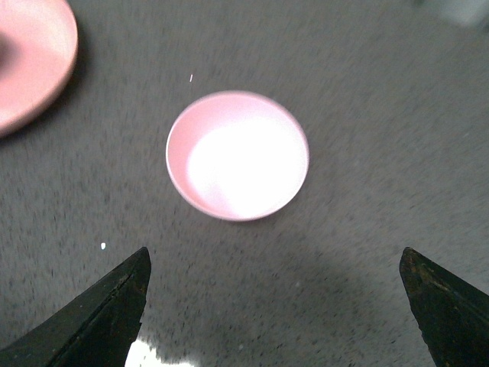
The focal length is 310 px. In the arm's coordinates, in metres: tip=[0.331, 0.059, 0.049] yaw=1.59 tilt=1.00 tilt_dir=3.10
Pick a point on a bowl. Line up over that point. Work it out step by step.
Bowl: at (238, 149)
Going straight down, the gripper lands at: (232, 306)
Offset right in the image ≈ 0.001 m
Offset up in the image ≈ 0.145 m
Image right, in the arm's axes = (cos(yaw), sin(yaw)) = (cos(1.59), sin(1.59)) = (-0.019, 1.000)
Image up, in the arm's axes = (-sin(yaw), cos(yaw)) = (-1.000, -0.019)
Move = offset right × image right + offset up × image up = 0.001 × (-0.019, 1.000) + 0.145 × (-1.000, -0.019) = (-0.145, -0.002) m
New position = tip + move = (0.331, 0.059) + (-0.145, -0.002) = (0.186, 0.057) m
Distance to move = √((-0.145)² + (-0.002)²) = 0.145 m
Lined up already (within 0.02 m)? 0.145 ≥ 0.02, so no
